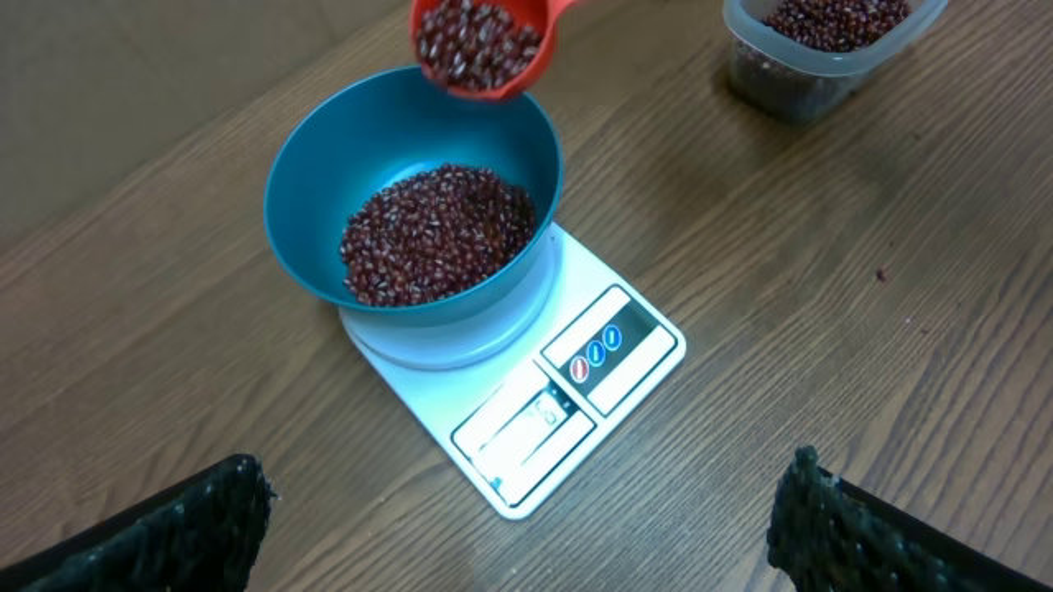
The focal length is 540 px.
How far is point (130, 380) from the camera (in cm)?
36.9
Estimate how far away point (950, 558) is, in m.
0.061
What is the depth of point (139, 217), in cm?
43.6
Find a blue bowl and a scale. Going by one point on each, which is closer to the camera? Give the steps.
Blue bowl: at (389, 129), depth ≈ 35.4 cm
Scale: at (520, 380), depth ≈ 32.1 cm
Comparison: 32.1 < 35.4
Closer to the camera: scale
